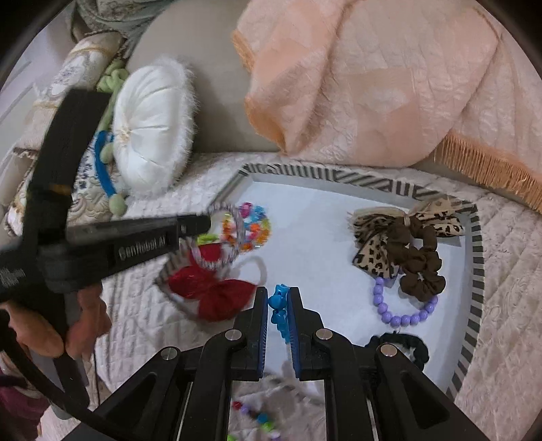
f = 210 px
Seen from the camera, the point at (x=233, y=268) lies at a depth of 9.6 inches.
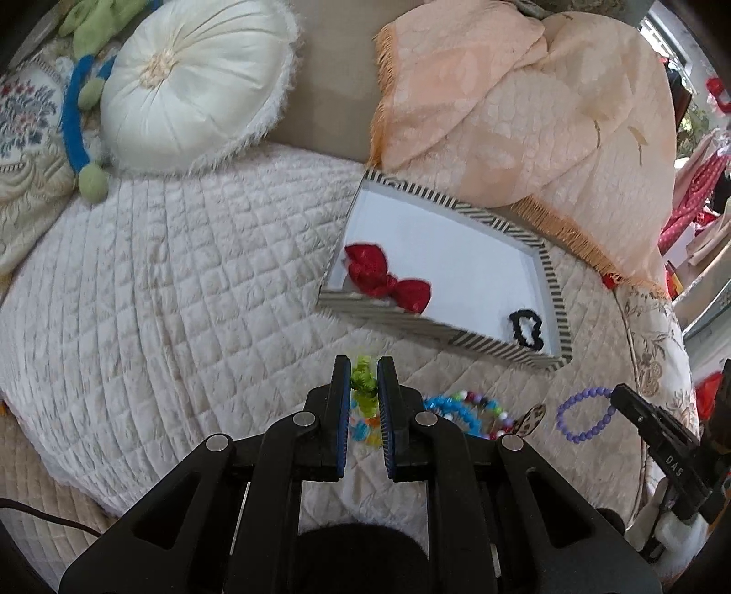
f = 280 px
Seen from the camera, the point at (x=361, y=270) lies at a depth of 11.3 inches.
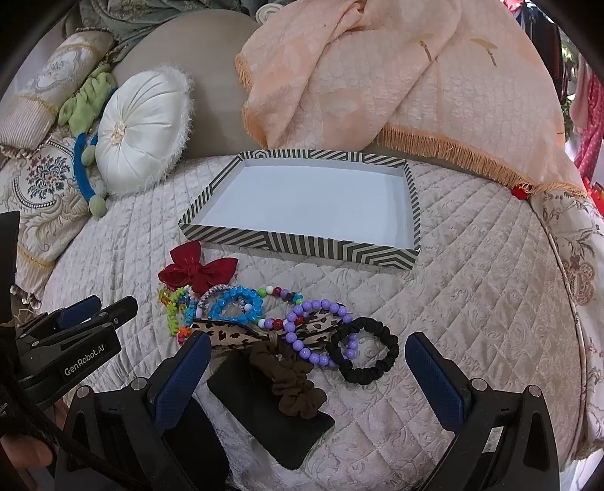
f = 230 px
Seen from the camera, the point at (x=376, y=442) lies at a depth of 6.0 inches.
